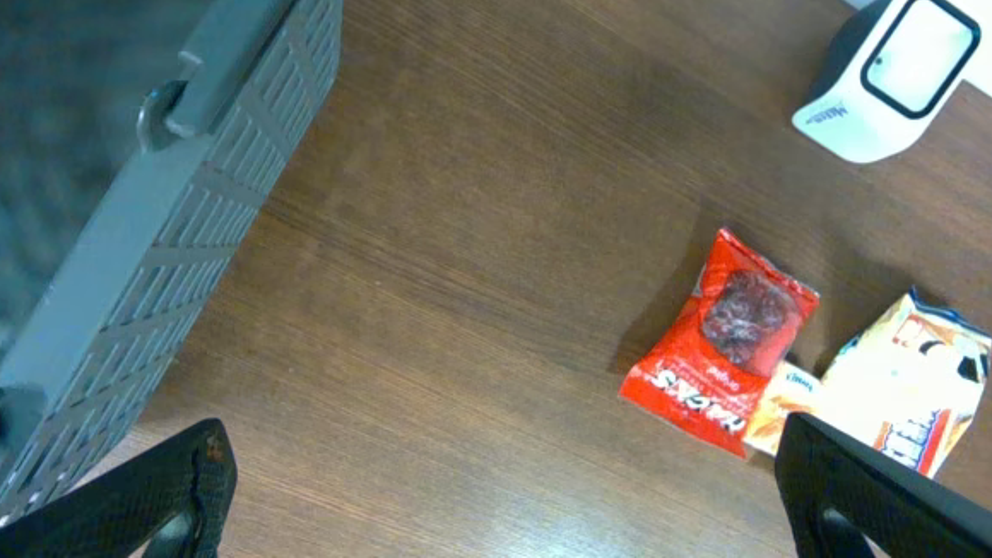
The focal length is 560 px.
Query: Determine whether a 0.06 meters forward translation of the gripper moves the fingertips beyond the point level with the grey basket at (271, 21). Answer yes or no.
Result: no
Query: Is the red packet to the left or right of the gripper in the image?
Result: right
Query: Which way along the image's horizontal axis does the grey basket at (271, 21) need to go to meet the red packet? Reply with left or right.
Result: right
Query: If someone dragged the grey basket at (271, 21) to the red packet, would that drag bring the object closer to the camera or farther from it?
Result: farther
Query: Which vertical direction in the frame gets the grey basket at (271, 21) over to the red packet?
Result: down
